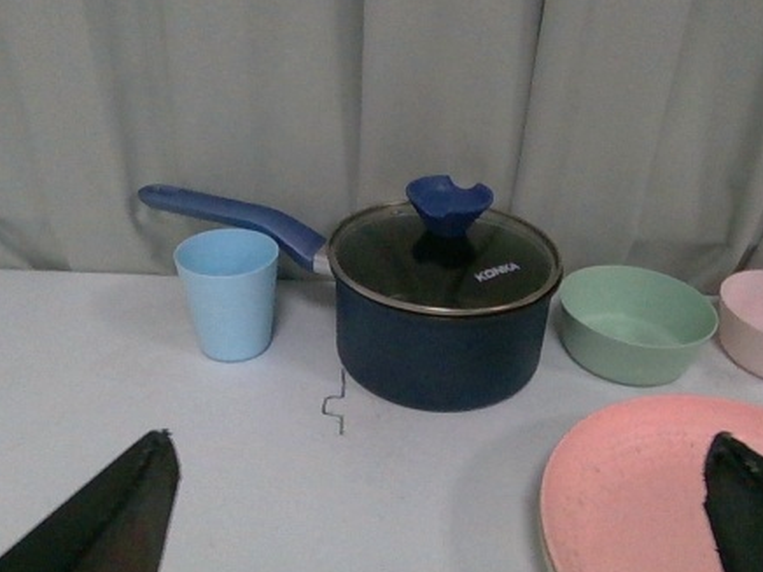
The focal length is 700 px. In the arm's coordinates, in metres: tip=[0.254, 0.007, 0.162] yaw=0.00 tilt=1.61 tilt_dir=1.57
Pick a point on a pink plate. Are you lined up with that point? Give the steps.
Pink plate: at (625, 523)
Going straight down, the gripper lands: below the image
Offset right in the image ≈ 0.154 m
Offset up in the image ≈ 0.213 m
Image right, in the arm's axes = (cos(yaw), sin(yaw)) = (cos(0.00), sin(0.00)) = (1.000, 0.000)
Image up, in the arm's axes = (-sin(yaw), cos(yaw)) = (0.000, 1.000)
Move = offset right × image right + offset up × image up = 0.154 × (1.000, 0.000) + 0.213 × (0.000, 1.000) = (0.154, 0.213) m
Goal = tip + move = (0.254, 0.007) + (0.154, 0.213) = (0.408, 0.220) m
Distance to move = √(0.154² + 0.213²) = 0.263 m
Lined up (within 0.02 m)? 0.263 ≥ 0.02, so no
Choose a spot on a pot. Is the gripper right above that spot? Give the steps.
Pot: at (441, 354)
Going straight down, the gripper lands: below the image
Offset right in the image ≈ 0.053 m
Offset up in the image ≈ 0.311 m
Image right, in the arm's axes = (cos(yaw), sin(yaw)) = (cos(0.00), sin(0.00)) = (1.000, 0.000)
Image up, in the arm's axes = (-sin(yaw), cos(yaw)) = (0.000, 1.000)
Move = offset right × image right + offset up × image up = 0.053 × (1.000, 0.000) + 0.311 × (0.000, 1.000) = (0.053, 0.311) m
Goal = tip + move = (0.254, 0.007) + (0.053, 0.311) = (0.307, 0.318) m
Distance to move = √(0.053² + 0.311²) = 0.315 m
Lined up (within 0.02 m)? 0.315 ≥ 0.02, so no
